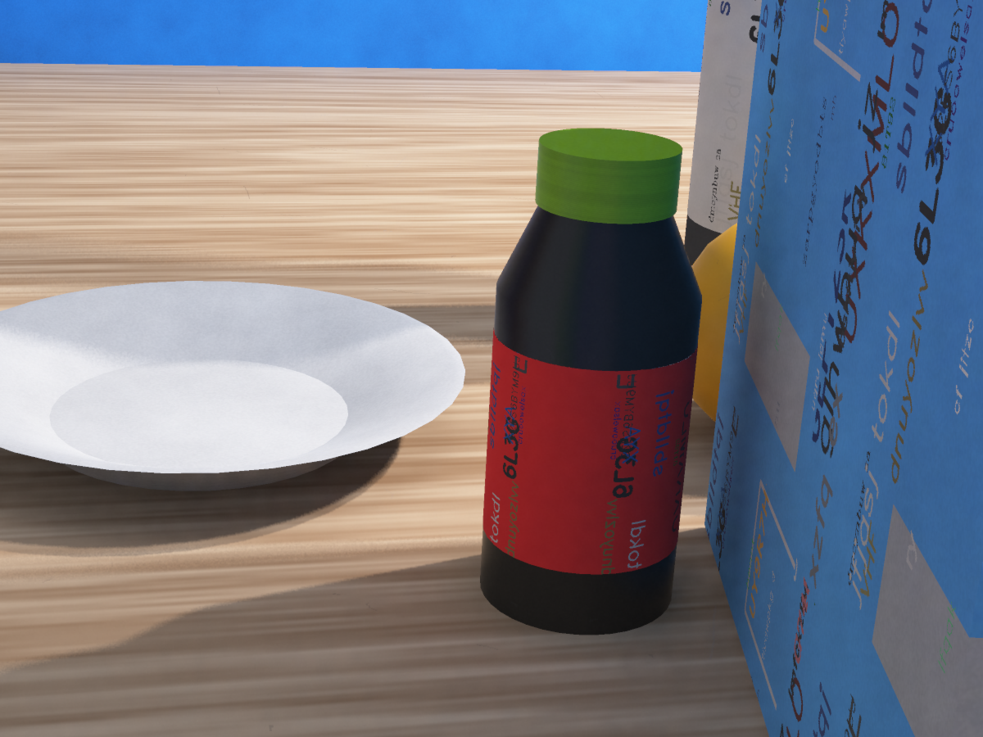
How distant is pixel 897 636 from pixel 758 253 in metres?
0.133

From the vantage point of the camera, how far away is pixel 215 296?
1.654 feet

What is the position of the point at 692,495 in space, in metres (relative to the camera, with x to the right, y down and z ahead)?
(0.053, 0.033, 0.422)

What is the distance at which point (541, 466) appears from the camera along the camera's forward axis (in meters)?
0.340

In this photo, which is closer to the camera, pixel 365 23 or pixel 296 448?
pixel 296 448

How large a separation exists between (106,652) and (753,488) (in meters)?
0.140

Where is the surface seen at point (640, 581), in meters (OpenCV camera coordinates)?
(0.032, 0.047, 0.351)

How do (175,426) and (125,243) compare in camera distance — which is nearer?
(175,426)

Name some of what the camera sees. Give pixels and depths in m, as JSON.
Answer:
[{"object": "plate", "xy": [214, 381], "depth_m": 0.469}]

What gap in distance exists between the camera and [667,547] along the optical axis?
0.355 metres

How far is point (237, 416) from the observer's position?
17.54 inches

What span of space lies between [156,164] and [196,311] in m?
0.243

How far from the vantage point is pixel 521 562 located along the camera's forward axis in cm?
35.1

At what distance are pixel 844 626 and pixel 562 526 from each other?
91mm

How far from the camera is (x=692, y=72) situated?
1.010m

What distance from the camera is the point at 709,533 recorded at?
0.396 meters

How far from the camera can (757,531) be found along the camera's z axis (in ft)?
1.108

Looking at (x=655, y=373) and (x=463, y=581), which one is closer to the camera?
(x=655, y=373)
